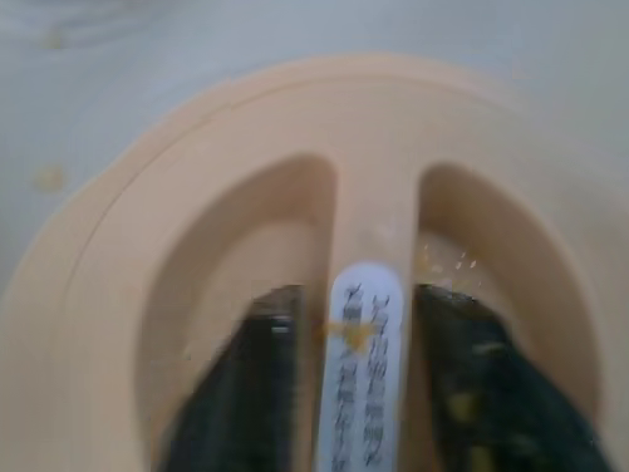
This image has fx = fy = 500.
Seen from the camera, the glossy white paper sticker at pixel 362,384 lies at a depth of 8.2 centimeters.
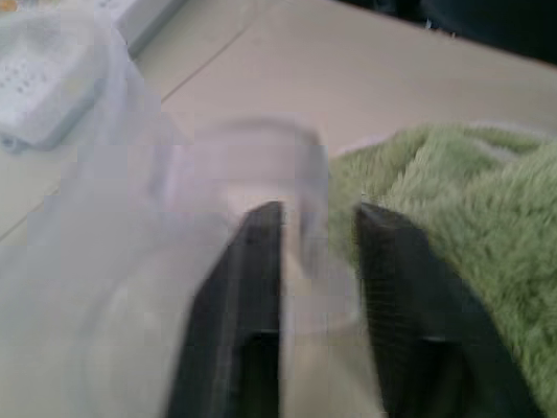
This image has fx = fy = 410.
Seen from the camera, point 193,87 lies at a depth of 26.0 centimeters.
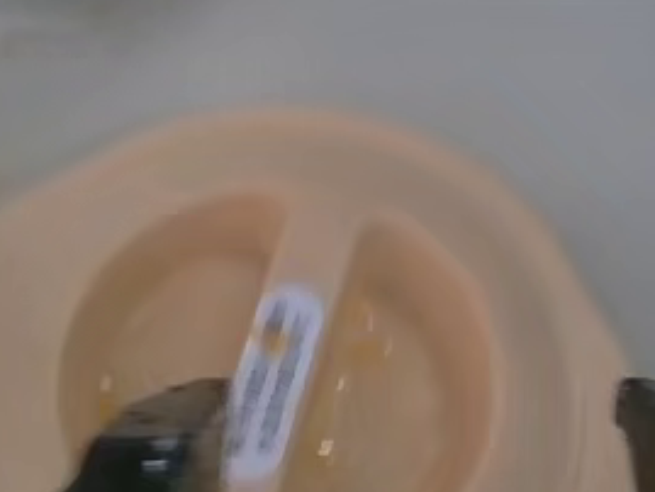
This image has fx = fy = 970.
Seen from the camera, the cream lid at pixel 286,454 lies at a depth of 15.9 centimeters.
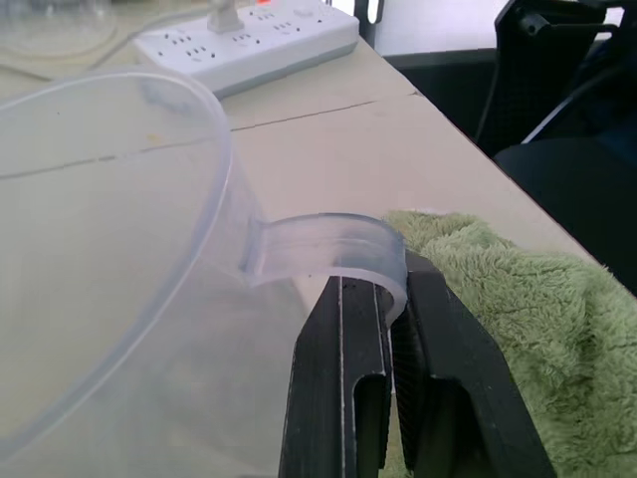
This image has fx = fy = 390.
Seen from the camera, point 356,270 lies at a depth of 7.3 centimeters.
